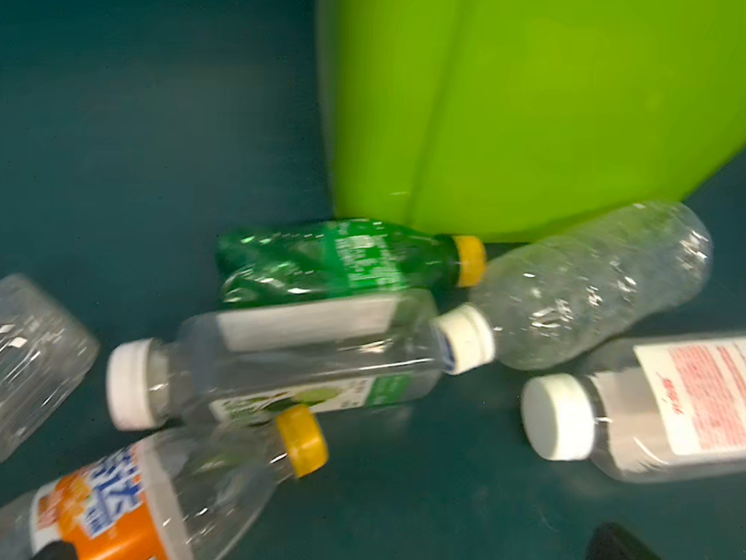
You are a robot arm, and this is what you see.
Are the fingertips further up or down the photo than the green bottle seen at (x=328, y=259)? The fingertips are further down in the photo.
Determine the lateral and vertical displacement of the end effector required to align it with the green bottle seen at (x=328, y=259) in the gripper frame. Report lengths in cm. To line the gripper up with the green bottle seen at (x=328, y=259) in its own frame, it should move 0.5cm to the right and 3.1cm down.
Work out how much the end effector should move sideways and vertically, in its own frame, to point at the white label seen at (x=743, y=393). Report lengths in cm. The in-plane displacement from the gripper axis to the white label seen at (x=743, y=393) amounts to 20.5cm to the right and 7.3cm down.
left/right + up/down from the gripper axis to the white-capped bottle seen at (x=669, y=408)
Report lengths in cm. The alignment correction needed for the white-capped bottle seen at (x=669, y=408) in the gripper's frame is 16.6cm to the right and 7.5cm down.
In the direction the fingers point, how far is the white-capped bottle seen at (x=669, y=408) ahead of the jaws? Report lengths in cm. 11.8cm or so.
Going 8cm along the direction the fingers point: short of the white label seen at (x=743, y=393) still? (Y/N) Y
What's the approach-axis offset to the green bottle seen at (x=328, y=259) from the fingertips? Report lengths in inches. Something like 7.0in.
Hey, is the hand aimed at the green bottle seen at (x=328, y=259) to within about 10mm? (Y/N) N
